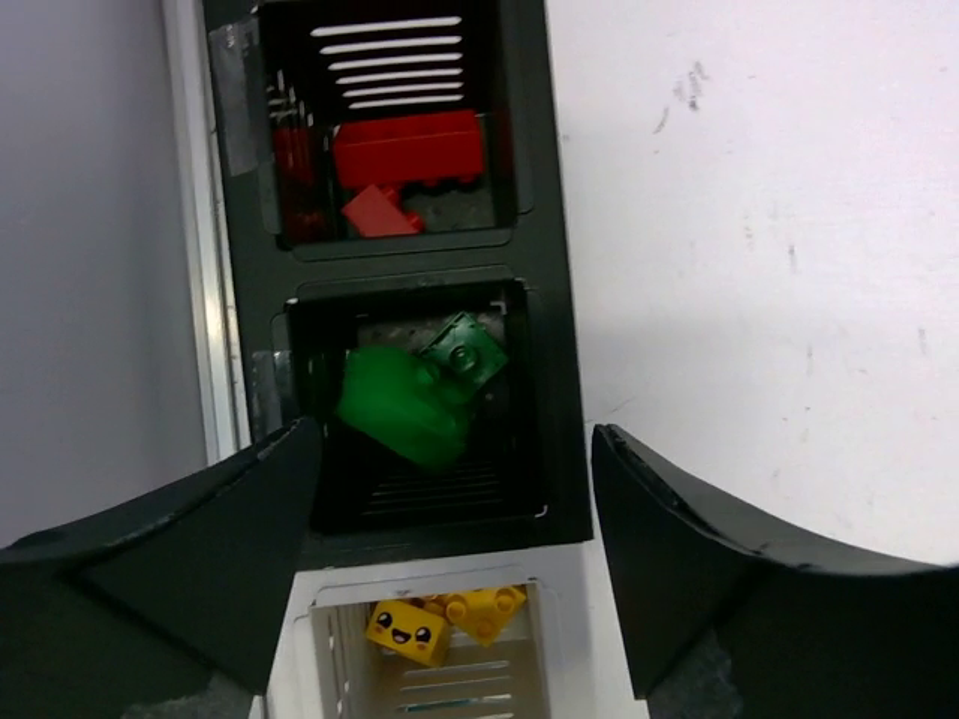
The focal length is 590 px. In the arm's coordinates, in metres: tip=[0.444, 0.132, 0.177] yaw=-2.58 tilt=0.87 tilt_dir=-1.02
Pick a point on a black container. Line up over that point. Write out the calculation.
Black container: at (555, 375)
Going straight down, the gripper lands at: (463, 401)
Gap right in the picture ~ 0.031 m
Gap up in the picture ~ 0.014 m
Picture right, in the arm's axes = (cos(yaw), sin(yaw)) = (cos(-2.58), sin(-2.58)) = (-0.846, -0.533)
Picture up, in the arm's axes = (-sin(yaw), cos(yaw)) = (0.533, -0.846)
Move = gap right * picture right + gap up * picture up = 0.031 * (-0.846, -0.533) + 0.014 * (0.533, -0.846) = (-0.019, -0.028) m
New position = tip + move = (0.444, 0.132) + (-0.019, -0.028) = (0.425, 0.104) m
Length of the move = sqrt((-0.019)**2 + (-0.028)**2) = 0.034 m
Lined up to begin with (within 0.02 m)? 0.034 >= 0.02, so no
